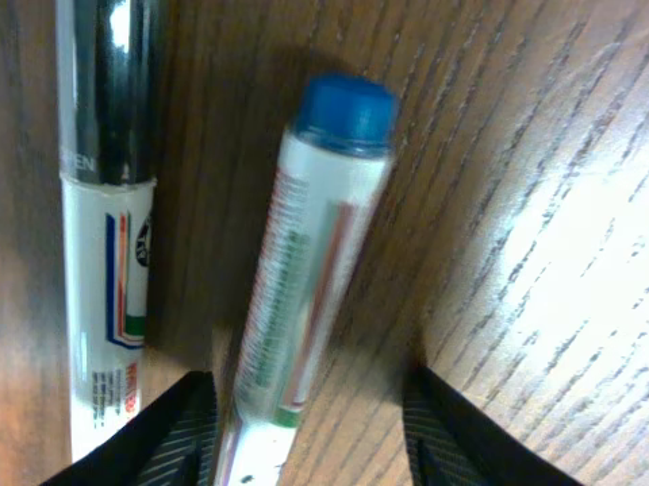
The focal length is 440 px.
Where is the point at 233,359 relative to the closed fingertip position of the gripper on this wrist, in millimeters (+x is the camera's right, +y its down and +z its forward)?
(-17, -7, 6)

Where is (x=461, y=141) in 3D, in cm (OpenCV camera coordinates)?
(2.2, -1.7, 7.2)

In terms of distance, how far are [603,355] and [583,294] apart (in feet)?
0.05

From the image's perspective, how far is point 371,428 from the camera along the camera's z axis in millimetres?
104

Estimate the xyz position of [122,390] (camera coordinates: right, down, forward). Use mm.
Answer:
(-44, 32, 93)

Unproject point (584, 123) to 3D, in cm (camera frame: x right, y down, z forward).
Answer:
(4.0, -1.8, 6.9)

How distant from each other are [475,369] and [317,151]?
0.06m

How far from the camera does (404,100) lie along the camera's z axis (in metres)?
0.07

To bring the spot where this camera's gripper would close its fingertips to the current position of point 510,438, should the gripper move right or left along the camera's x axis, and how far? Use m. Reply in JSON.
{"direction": "right", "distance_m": 0.033}

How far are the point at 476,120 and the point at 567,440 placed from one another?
74 millimetres

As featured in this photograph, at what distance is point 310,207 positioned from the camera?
0.07 metres

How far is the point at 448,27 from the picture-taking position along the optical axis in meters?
0.07

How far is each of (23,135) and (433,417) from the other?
93mm

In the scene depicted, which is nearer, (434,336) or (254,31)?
(254,31)

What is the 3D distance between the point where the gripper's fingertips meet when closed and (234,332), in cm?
2.1

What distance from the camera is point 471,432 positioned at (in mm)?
69

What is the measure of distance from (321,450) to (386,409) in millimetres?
23

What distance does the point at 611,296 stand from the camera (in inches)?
3.18

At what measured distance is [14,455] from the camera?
0.13 meters

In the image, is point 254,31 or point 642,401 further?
point 642,401

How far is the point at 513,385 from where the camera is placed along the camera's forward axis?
93 mm

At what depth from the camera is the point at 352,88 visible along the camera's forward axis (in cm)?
6.1

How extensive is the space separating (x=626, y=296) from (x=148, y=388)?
0.11 metres

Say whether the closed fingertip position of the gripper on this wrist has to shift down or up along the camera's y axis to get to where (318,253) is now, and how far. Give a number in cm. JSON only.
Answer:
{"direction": "up", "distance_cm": 3.3}

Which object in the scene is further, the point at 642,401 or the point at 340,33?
the point at 642,401
